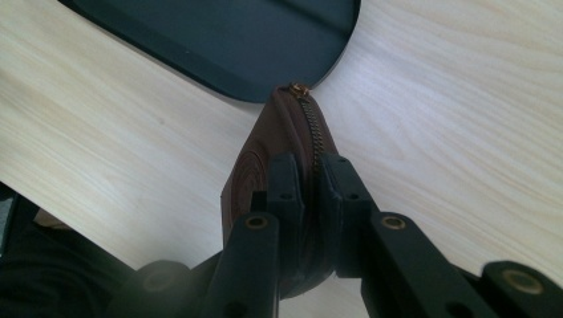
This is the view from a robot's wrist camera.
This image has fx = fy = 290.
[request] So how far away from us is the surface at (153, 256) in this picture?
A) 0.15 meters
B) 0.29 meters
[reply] B
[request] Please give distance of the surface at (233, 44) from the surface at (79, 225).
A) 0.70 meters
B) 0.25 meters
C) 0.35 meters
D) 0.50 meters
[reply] B
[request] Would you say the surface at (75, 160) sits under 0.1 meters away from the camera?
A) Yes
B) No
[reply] B
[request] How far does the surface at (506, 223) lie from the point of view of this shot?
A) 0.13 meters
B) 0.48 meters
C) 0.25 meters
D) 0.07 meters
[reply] C
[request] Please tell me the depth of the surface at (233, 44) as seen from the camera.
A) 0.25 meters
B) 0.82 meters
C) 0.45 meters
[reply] A
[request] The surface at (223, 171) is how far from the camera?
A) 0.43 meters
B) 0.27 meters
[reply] B
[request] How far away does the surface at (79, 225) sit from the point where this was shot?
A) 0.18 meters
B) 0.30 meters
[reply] B
